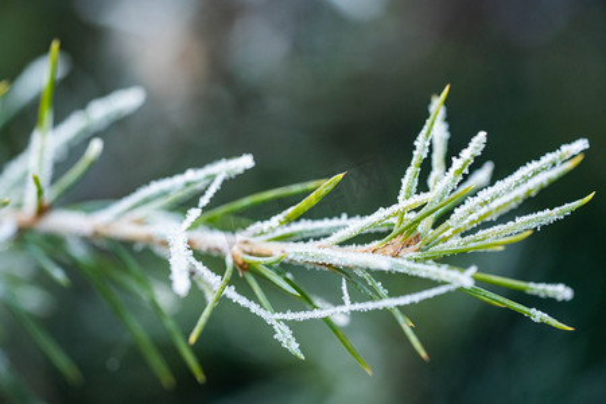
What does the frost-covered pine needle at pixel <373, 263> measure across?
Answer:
0.2 centimeters
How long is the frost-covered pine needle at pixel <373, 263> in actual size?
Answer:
2.6 centimeters
